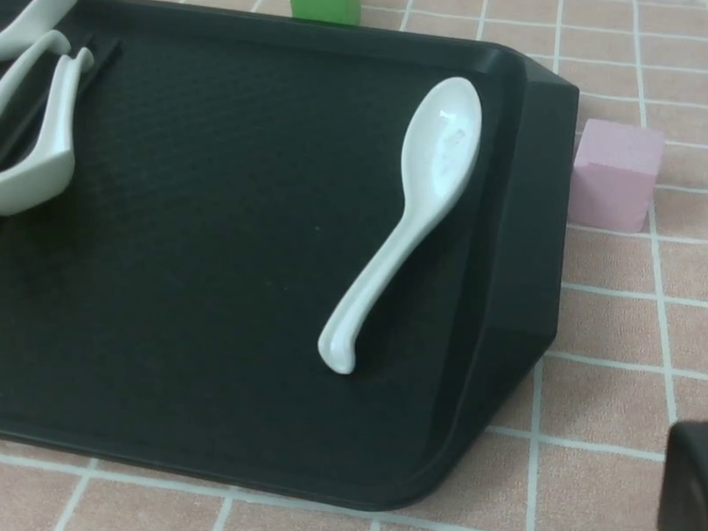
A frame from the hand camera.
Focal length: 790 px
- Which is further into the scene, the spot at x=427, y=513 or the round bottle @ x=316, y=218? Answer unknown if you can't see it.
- unknown
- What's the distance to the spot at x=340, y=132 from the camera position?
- 41.5 cm.
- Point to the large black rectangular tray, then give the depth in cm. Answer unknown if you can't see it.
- x=194, y=312, 32.4 cm
